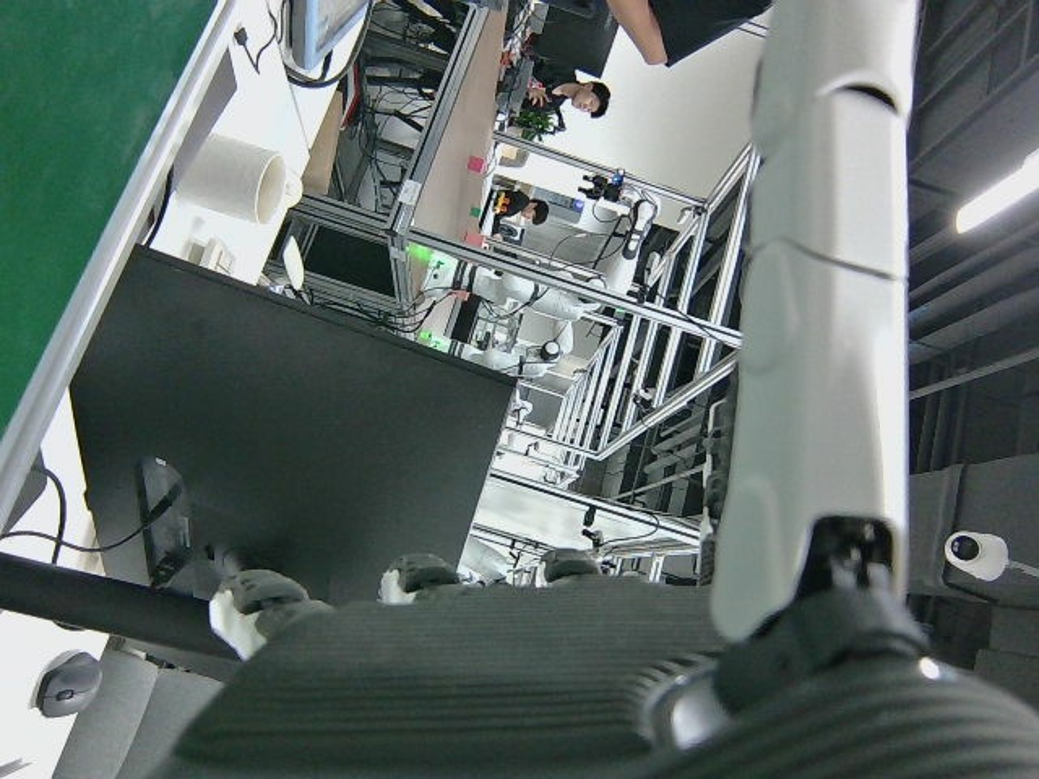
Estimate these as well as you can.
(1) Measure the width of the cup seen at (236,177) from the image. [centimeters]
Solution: About 8.2 cm
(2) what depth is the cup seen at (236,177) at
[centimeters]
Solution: About 80.9 cm
